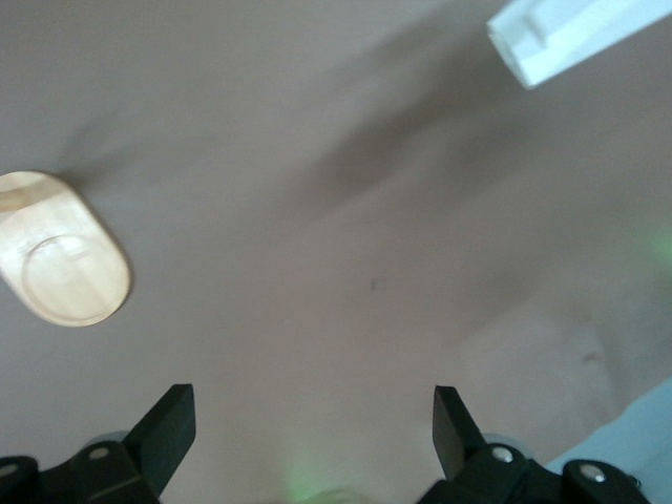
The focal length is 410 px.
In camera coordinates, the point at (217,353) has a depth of 0.615 m.
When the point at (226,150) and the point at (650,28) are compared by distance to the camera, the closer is the point at (226,150).
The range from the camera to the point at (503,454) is 0.104 m.
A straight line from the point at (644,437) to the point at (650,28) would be 0.768 m long.
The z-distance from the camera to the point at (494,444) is 0.111 m.
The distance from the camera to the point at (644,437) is 0.829 m.
